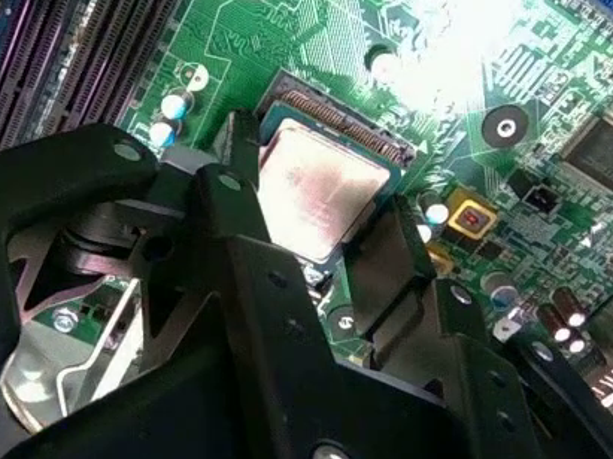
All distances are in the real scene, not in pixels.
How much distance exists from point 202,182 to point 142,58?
0.051 metres

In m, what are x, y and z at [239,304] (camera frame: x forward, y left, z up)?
(0.080, 0.009, -0.010)

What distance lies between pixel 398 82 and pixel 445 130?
19 mm

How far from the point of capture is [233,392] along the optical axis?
0.074 m

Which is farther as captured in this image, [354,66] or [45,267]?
[354,66]

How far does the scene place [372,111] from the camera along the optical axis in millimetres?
153

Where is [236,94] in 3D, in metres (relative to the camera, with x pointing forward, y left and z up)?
(0.149, 0.018, 0.034)

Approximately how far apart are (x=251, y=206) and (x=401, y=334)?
42mm

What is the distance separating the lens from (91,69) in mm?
140

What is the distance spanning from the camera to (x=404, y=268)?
13.3cm

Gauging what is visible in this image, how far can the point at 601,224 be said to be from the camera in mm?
175

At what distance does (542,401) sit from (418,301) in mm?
30

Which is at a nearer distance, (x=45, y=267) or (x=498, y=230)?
(x=45, y=267)

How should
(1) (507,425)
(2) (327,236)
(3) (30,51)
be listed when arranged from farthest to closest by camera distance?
(2) (327,236), (3) (30,51), (1) (507,425)

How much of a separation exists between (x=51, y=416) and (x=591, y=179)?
0.186m

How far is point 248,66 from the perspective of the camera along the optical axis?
0.145 metres

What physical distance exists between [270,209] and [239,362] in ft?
0.260

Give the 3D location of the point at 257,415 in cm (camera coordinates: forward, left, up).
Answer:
(6.8, 0.6, -2.1)

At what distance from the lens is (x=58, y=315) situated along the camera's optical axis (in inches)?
7.04

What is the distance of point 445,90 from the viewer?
0.152 metres

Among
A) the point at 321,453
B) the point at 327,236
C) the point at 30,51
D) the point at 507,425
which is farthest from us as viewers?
the point at 327,236

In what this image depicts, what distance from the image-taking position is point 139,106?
5.85 inches

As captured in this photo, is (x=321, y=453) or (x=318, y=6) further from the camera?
(x=318, y=6)
